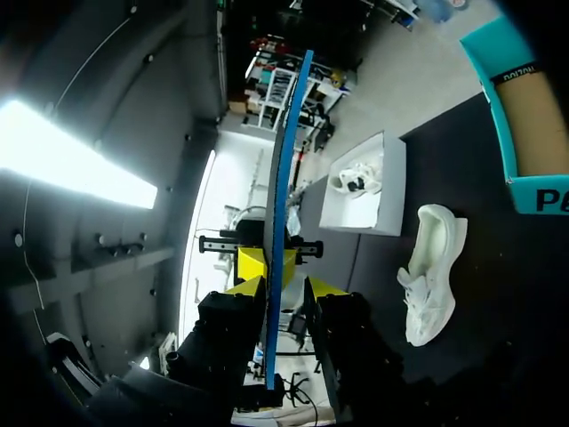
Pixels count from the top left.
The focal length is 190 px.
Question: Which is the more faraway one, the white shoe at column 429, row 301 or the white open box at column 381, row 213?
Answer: The white open box.

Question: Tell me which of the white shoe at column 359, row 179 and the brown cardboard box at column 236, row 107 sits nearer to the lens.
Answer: The white shoe.

